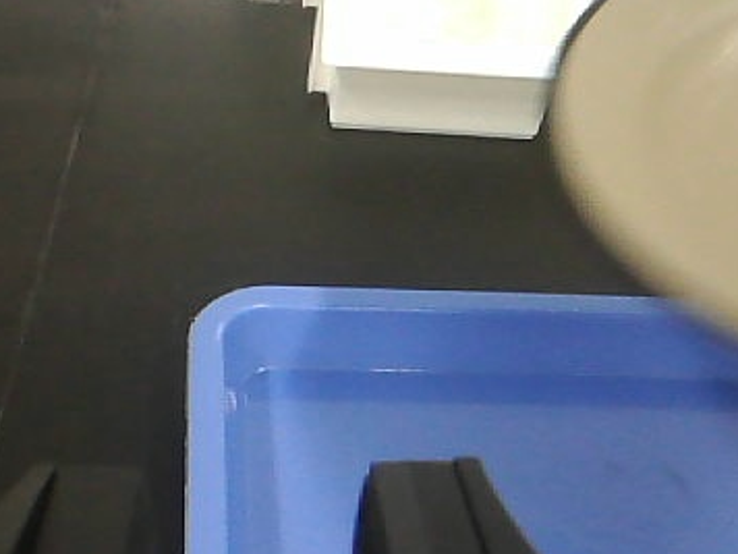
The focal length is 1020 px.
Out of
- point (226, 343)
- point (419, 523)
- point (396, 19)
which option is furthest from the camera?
point (396, 19)

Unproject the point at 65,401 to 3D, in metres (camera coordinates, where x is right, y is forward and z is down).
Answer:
(-0.130, 0.429, 0.054)

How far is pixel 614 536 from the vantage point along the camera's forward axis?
1.349 feet

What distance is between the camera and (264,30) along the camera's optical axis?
0.73 meters

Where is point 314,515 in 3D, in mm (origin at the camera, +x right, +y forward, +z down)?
(-22, 399, 93)

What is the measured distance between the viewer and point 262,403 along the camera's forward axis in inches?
17.41

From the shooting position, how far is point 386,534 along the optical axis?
0.10 meters

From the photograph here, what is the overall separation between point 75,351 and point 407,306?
151mm

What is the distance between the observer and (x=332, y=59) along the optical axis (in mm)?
581

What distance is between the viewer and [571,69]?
0.34 meters

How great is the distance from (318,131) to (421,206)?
0.10 metres

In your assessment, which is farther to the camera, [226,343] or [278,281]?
[278,281]

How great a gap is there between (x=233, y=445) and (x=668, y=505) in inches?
6.92

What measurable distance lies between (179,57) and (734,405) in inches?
16.31

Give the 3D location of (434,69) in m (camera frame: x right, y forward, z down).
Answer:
(0.037, 0.595, -0.119)

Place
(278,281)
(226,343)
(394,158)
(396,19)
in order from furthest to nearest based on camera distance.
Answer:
(396,19) > (394,158) > (278,281) > (226,343)

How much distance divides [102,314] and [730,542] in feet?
0.93

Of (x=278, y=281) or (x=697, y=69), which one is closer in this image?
(x=697, y=69)

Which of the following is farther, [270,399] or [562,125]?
[270,399]

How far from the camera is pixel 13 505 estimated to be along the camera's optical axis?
0.10 metres

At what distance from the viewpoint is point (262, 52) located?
0.71m

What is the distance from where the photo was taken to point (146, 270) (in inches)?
19.91

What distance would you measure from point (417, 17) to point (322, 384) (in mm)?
372
